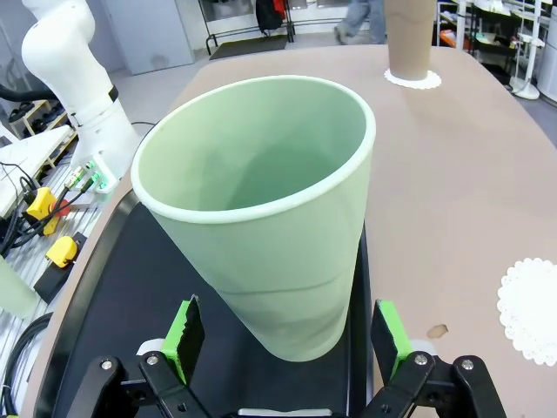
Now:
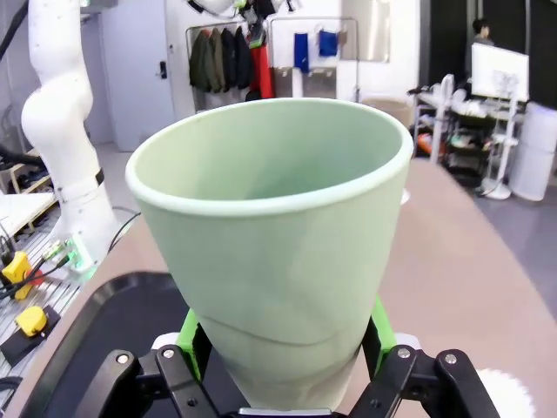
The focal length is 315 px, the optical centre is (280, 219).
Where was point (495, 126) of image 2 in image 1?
[521, 25]
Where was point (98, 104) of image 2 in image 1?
[103, 33]
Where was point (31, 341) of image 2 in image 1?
[64, 272]
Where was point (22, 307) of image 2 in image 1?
[52, 241]
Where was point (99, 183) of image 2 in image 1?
[113, 99]
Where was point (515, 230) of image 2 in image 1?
[544, 132]
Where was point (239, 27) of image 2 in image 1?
out of view
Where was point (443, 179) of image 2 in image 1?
[473, 66]
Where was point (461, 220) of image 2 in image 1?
[495, 106]
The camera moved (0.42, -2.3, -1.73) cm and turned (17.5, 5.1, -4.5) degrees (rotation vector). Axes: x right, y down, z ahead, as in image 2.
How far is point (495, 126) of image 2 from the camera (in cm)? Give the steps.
Same point in image 1: (521, 25)
Lens distortion: too large to triangulate
Estimated depth ≈ 211.0 cm
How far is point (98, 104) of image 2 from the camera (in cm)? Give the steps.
Same point in image 1: (103, 33)
Lens distortion: too large to triangulate
Estimated depth ≈ 389.1 cm
